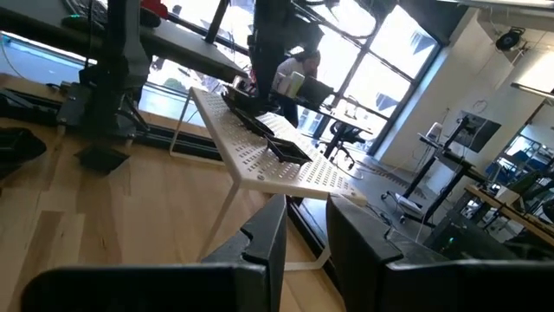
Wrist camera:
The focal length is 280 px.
remaining stroke from fingertips to the stand at (277,169)	10.0 in
left or right from the gripper to the stand at (277,169)	left
